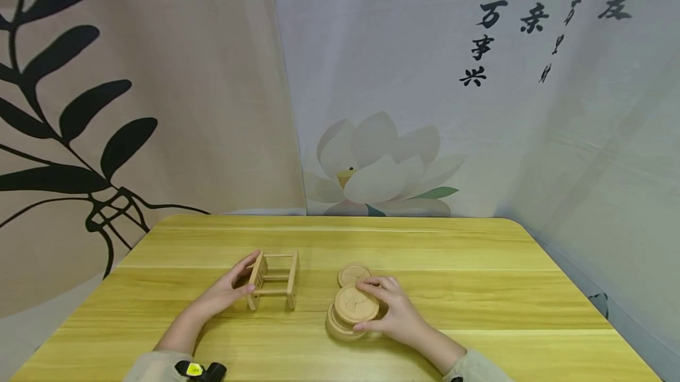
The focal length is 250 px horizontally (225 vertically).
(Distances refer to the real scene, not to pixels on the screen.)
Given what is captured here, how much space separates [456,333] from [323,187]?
44.1 centimetres

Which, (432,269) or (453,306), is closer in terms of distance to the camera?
(453,306)

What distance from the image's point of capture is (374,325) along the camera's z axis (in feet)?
1.30

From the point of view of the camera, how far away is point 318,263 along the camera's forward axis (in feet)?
1.87

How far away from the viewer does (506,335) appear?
44.0 cm

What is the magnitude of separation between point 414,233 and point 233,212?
1.594 feet

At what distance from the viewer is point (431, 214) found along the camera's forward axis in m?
0.73

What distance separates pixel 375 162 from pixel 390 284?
12.50 inches

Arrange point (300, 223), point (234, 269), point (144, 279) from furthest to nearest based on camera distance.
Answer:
point (300, 223) → point (144, 279) → point (234, 269)

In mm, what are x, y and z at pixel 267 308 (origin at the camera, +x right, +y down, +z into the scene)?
(-145, 244, 477)

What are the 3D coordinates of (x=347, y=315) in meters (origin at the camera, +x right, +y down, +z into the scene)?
(0.005, 0.223, 0.412)

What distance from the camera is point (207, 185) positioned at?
61.9 centimetres

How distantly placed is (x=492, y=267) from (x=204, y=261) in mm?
653

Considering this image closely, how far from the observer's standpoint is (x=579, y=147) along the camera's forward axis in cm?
54.2

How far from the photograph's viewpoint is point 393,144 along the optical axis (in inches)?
23.38

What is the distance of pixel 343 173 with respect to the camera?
0.64m

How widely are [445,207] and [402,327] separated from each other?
0.43 m

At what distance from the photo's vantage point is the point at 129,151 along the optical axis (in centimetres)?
55.3

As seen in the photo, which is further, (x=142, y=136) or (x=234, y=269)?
(x=142, y=136)

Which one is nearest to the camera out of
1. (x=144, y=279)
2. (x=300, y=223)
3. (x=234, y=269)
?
(x=234, y=269)

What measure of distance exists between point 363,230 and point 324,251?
12.6 cm

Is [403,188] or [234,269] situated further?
[403,188]

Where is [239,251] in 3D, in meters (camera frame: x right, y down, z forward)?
(-0.246, 0.155, 0.593)
